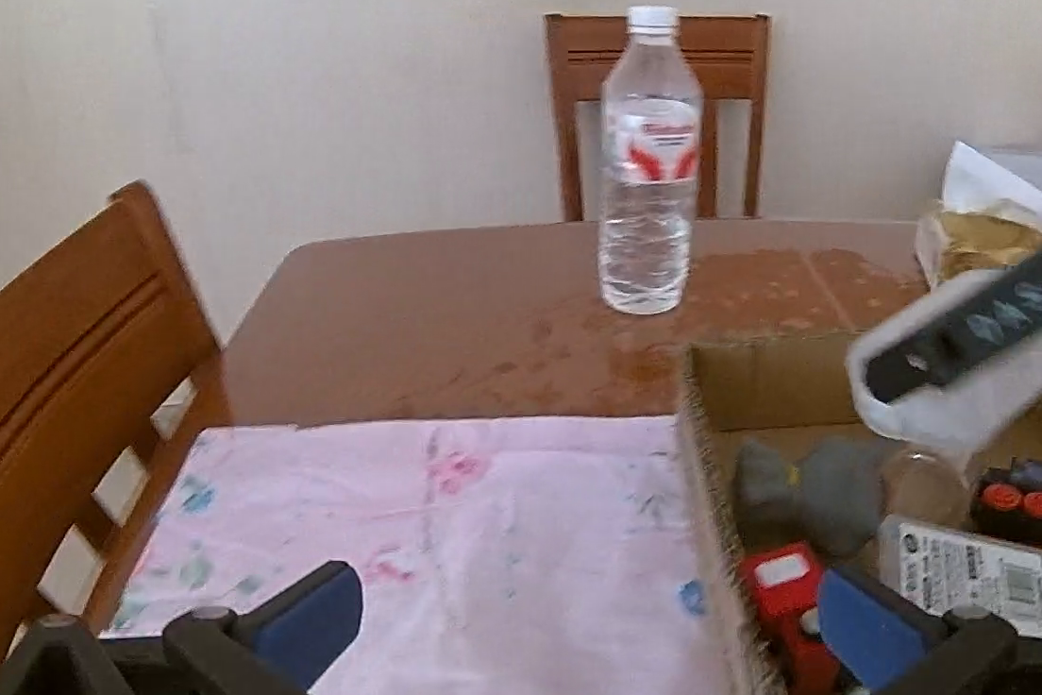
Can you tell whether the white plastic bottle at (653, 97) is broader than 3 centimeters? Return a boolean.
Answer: true
